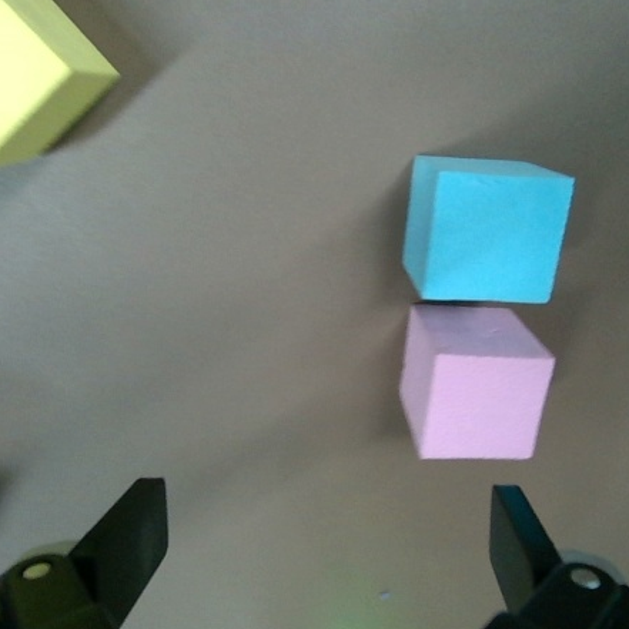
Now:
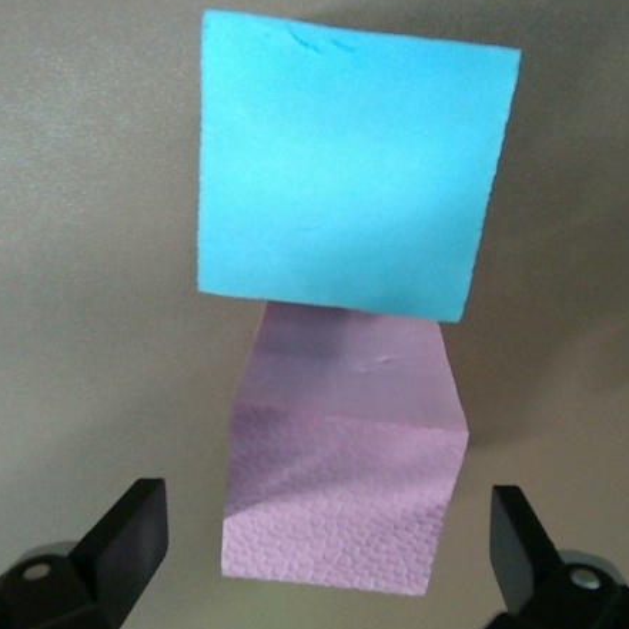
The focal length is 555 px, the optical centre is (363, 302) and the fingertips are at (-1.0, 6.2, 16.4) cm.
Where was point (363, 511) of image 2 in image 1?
[498, 407]
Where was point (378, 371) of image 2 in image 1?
[495, 336]
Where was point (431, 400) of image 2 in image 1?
[529, 347]
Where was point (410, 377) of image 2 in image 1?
[512, 337]
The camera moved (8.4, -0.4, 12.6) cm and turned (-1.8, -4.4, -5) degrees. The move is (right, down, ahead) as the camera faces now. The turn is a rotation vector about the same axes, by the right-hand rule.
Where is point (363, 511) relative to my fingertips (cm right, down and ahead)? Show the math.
In image 1: (498, 407)
Lens distortion: small
Without the rotation = (498, 407) rotated by (1.8, 4.4, 5) degrees = (534, 404)
Shift in x = 534 − 363 = 171 px
Pixels from centre = 534 − 363 = 171 px
Depth = (focal length × move right − pixels from centre × move ahead) ÷ shift = (555 × 8.4 − 171 × 12.6) ÷ 171 = (4662 − 2154.6) ÷ 171 = 2507.4 ÷ 171 = 14.7 cm
Right of the camera = (x − centre x) × depth ÷ focal length = (363 − 363) × 14.7 ÷ 555 = 0.0 cm
Down from the camera = (y − centre y) × depth ÷ focal length = (511 − 302) × 14.7 ÷ 555 = 5.5 cm
From the fingertips = (right, down, depth) − fingertips = (0.0, 5.5, 14.7) − (-1.0, 6.2, 16.4) = (1.0, -0.7, -1.7) cm
Between the fingers? yes
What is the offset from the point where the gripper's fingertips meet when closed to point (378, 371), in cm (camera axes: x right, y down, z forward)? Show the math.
In image 1: (495, 336)
Lens distortion: small
Without the rotation = (495, 336) rotated by (1.8, 4.4, 5) degrees = (538, 333)
Shift in x = 538 − 378 = 160 px
Pixels from centre = 538 − 363 = 175 px
Depth = (focal length × move right − pixels from centre × move ahead) ÷ shift = (555 × 8.4 − 175 × 12.6) ÷ 160 = (4662 − 2205) ÷ 160 = 2457 ÷ 160 = 15.4 cm
Right of the camera = (x − centre x) × depth ÷ focal length = (378 − 363) × 15.4 ÷ 555 = 0.4 cm
Down from the camera = (y − centre y) × depth ÷ focal length = (371 − 302) × 15.4 ÷ 555 = 1.9 cm
From the fingertips = (right, down, depth) − fingertips = (0.4, 1.9, 15.4) − (-1.0, 6.2, 16.4) = (1.4, -4.3, -1.0) cm
Between the fingers? no
